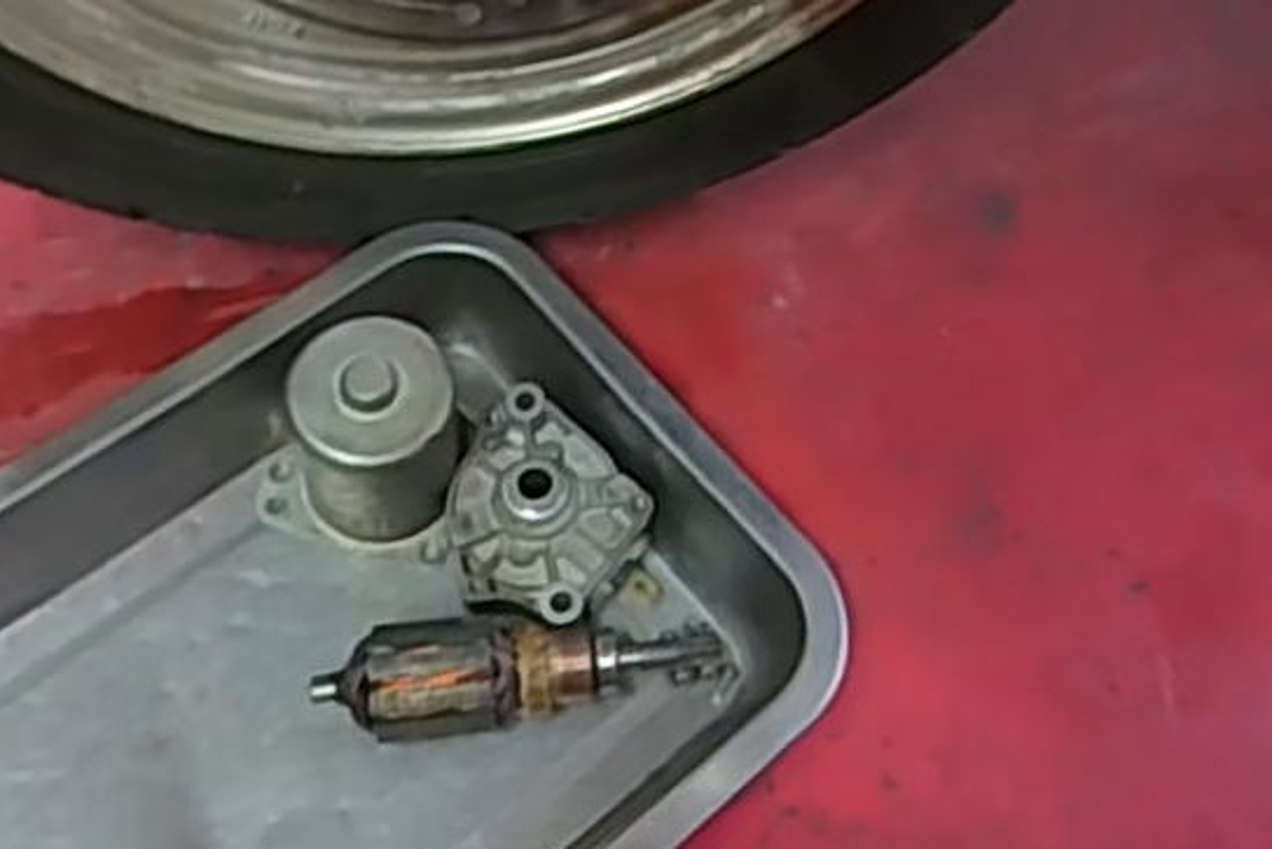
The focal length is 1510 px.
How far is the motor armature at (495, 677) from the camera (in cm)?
46.2
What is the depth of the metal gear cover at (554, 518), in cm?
49.7
